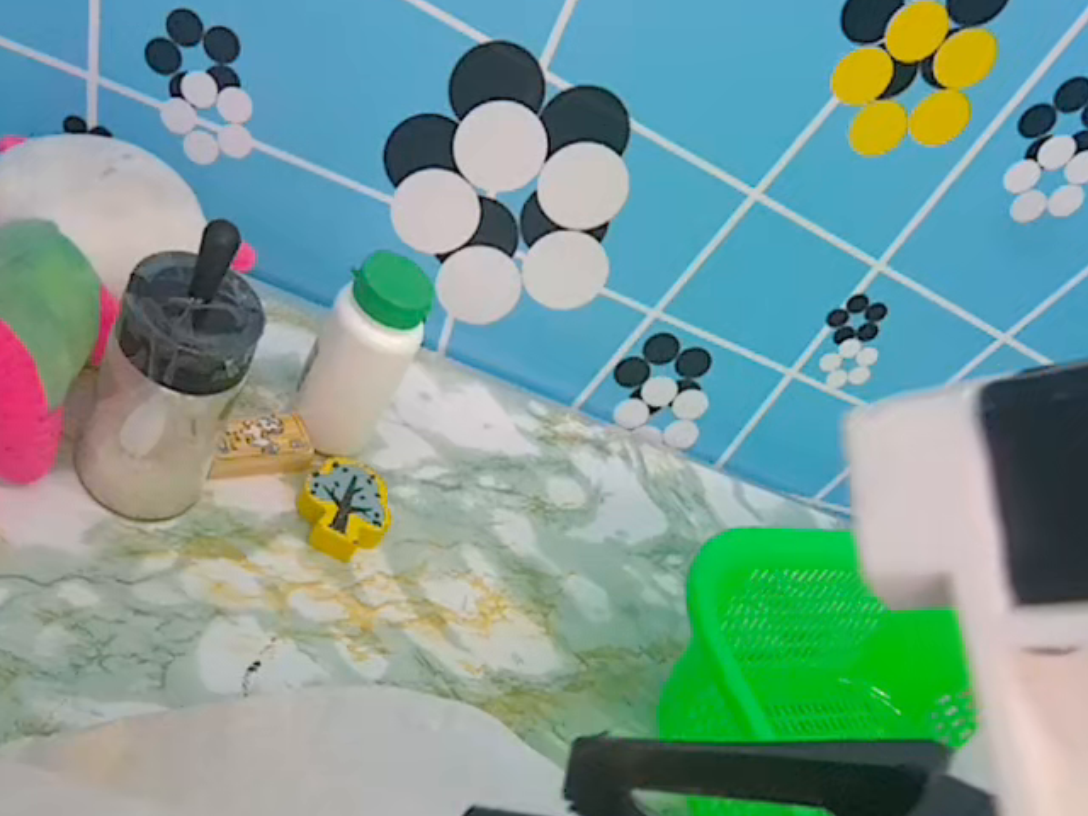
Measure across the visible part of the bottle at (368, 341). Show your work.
True size ≈ 10.9 cm
Opposite edges: (316, 446), (410, 259)
Size in pixels = √((410 − 316)² + (446 − 259)²) = 209 px
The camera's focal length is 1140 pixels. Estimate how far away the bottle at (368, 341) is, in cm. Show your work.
Depth = focal length × true size / size in pixels = 1140 × 10.9 / 209 = 59.5 cm
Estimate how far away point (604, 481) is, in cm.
74.2
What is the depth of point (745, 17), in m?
0.630
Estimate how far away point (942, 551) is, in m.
0.160
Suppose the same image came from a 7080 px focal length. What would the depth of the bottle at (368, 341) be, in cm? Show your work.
Depth = focal length × true size / size in pixels = 7080 × 10.9 / 209 = 369.2 cm
